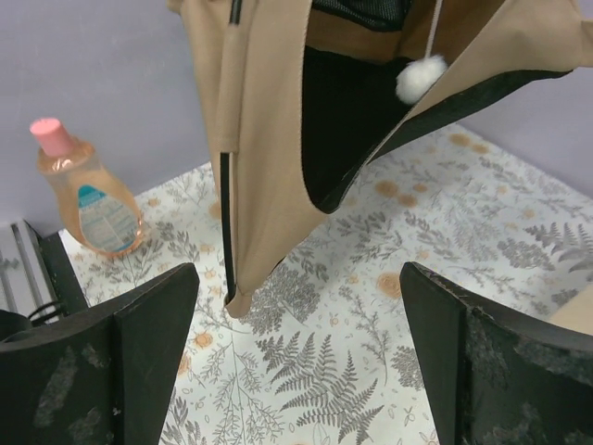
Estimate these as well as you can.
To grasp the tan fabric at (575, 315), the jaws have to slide right.
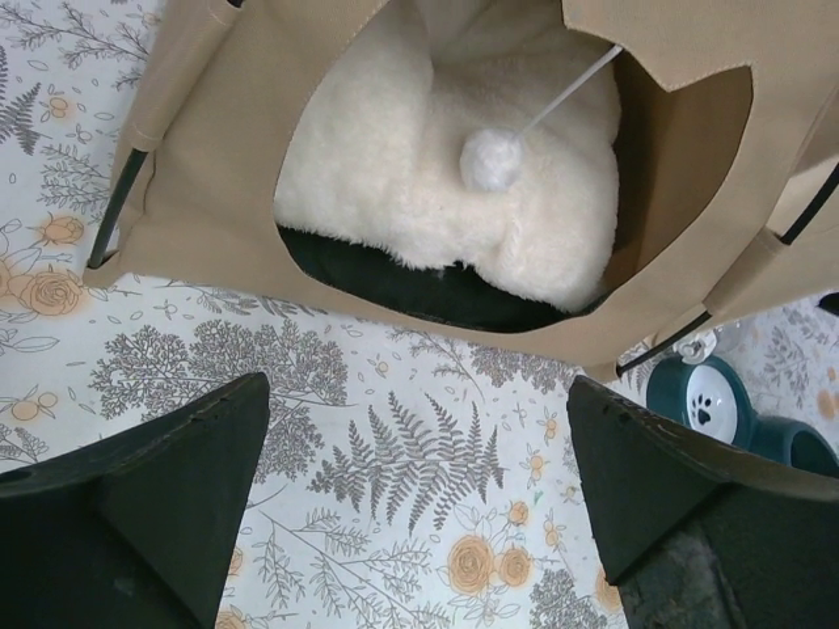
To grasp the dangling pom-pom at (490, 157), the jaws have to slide right.
